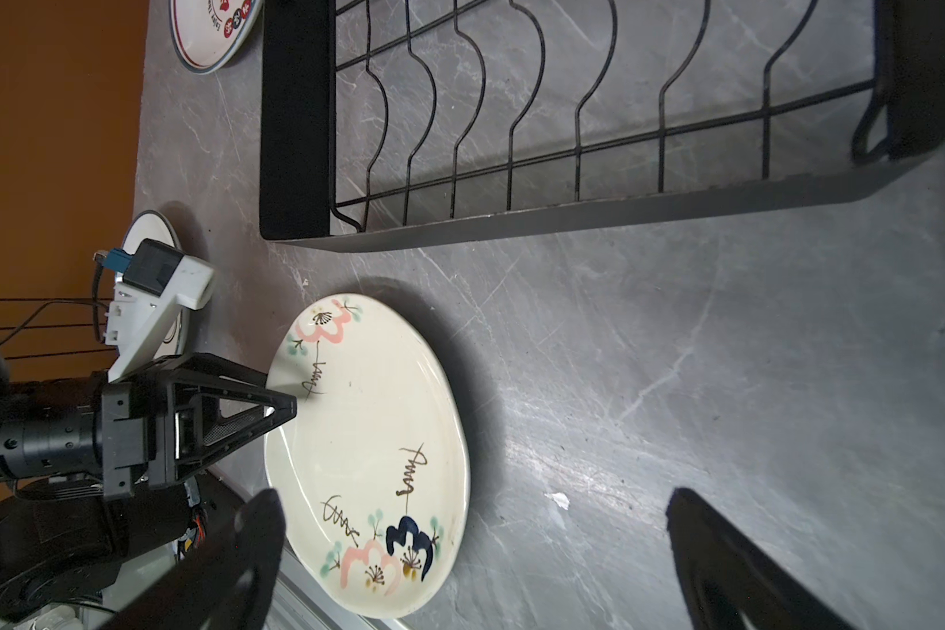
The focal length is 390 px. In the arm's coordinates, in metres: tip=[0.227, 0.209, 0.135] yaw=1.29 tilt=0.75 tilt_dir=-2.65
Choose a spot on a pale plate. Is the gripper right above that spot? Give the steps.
Pale plate: at (367, 462)
Going straight down, the gripper lands at: (603, 401)
Gap right in the image ≈ -0.167 m
Gap up in the image ≈ -0.059 m
Image right, in the arm's axes = (cos(yaw), sin(yaw)) = (cos(1.29), sin(1.29)) = (0.277, 0.961)
Image up, in the arm's axes = (-sin(yaw), cos(yaw)) = (-0.961, 0.277)
Move = gap right × image right + gap up × image up = -0.167 × (0.277, 0.961) + (-0.059) × (-0.961, 0.277) = (0.010, -0.177) m
New position = tip + move = (0.227, 0.209) + (0.010, -0.177) = (0.237, 0.032) m
Length of the move = √(0.010² + (-0.177)²) = 0.177 m
Lined up (within 0.02 m)? 0.177 ≥ 0.02, so no
